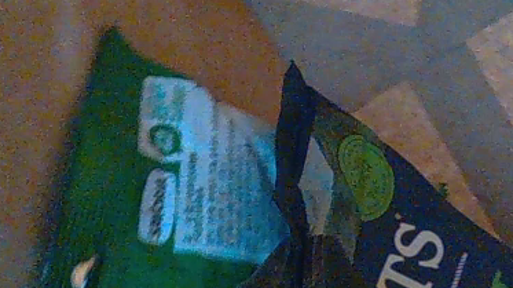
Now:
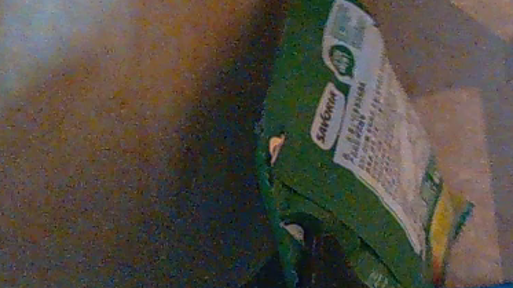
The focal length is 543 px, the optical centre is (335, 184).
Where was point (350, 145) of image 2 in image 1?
moved
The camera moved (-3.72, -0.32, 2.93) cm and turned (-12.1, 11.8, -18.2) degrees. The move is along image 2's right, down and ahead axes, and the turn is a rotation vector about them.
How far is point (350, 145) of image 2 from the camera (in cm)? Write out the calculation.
Match in image 1: it moved, so can't triangulate
Estimated depth ≈ 14.9 cm
